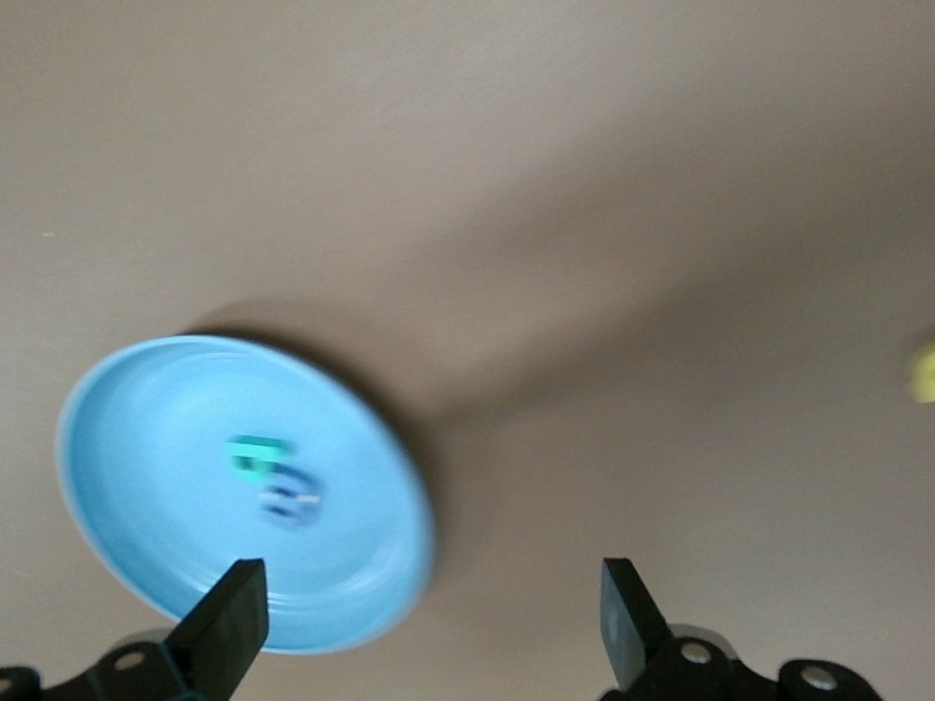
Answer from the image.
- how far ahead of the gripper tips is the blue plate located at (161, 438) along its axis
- 14.1 cm
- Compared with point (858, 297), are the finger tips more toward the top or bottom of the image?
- bottom
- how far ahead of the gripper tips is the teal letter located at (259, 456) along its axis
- 13.0 cm
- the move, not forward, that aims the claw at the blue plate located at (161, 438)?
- left 15.8 cm; up 0.5 cm
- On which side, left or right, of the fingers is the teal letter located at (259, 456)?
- left
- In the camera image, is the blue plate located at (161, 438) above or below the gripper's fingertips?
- above
